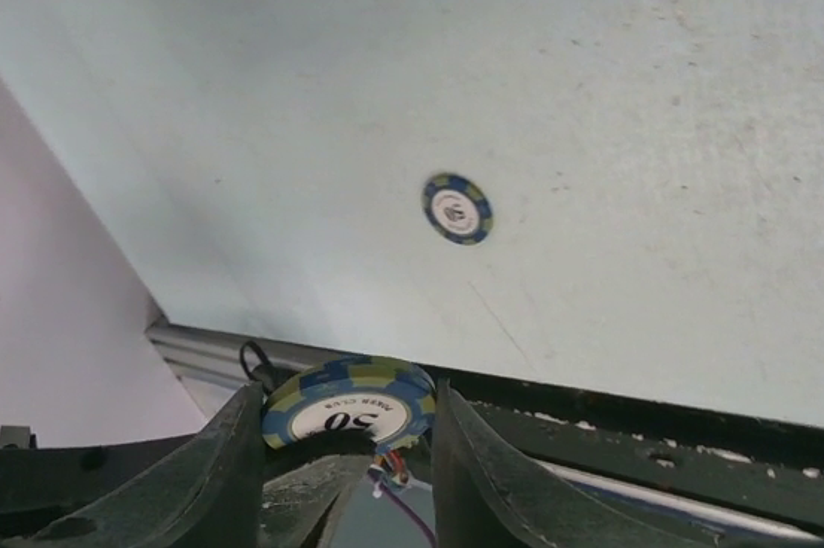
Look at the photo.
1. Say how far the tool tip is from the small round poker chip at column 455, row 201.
19.7 centimetres
